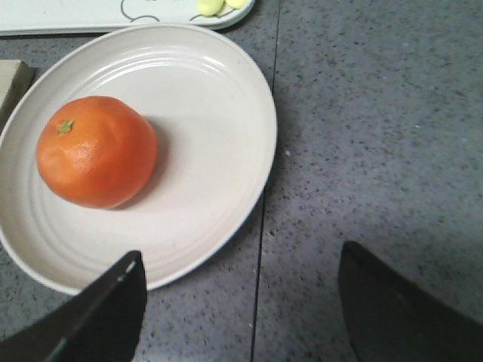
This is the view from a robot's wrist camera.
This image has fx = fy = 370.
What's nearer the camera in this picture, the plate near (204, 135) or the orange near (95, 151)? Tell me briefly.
The orange is nearer.
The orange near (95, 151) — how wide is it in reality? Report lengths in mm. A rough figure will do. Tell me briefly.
Something like 68 millimetres.
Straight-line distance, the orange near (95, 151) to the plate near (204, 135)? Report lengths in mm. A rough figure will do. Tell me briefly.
Close to 78 millimetres.
